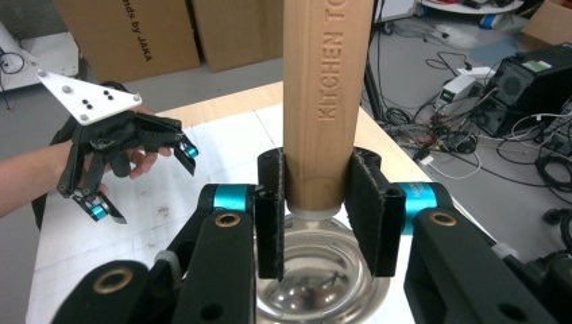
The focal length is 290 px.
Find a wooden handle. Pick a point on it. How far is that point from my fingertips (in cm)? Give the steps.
Where the fingertips would meet: at (308, 178), depth: about 11.2 cm
Wooden handle: at (327, 23), depth: about 7.7 cm
Forward = object depth - fingertip depth = 7.7 - 11.2 = -3.5 cm
Right of the fingertips: about 0.2 cm
Down from the fingertips: about -4.3 cm
Straight-line distance = sqrt(forward^2 + right^2 + down^2) = sqrt((-3.5)^2 + 0.2^2 + (-4.3)^2) = 5.5 cm
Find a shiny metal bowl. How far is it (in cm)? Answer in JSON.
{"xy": [328, 292], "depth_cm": 34.3}
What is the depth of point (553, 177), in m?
1.278
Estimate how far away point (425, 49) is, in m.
2.068
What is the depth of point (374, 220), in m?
0.077
